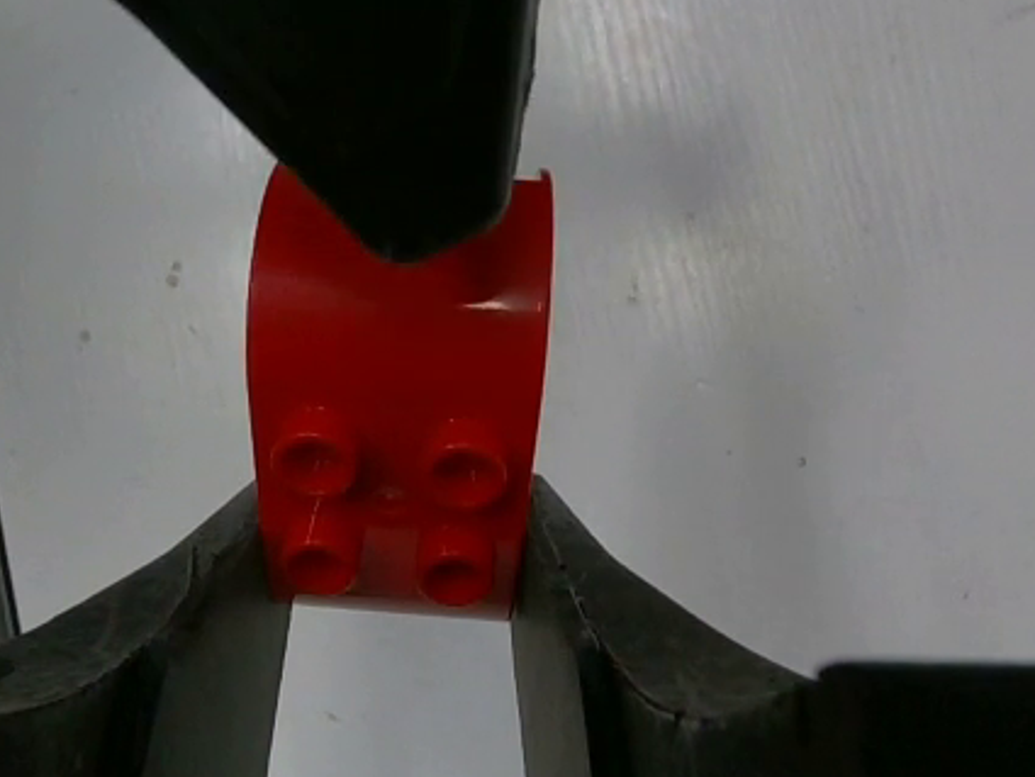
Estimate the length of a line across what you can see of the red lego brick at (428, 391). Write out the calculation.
Physical size ≈ 3.0 cm
Opposite edges: (249, 382), (539, 398)
Apparent size = sqrt((539 - 249)^2 + (398 - 382)^2) = 290 px
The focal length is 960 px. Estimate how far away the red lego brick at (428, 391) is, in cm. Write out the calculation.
Distance = focal length * physical size / apparent size = 960 * 3.0 / 290 = 9.9 cm
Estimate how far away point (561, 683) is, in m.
0.080
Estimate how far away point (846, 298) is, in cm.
30.5
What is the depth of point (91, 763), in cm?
6.3
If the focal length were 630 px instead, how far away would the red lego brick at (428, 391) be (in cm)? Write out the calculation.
Distance = focal length * physical size / apparent size = 630 * 3.0 / 290 = 6.5 cm
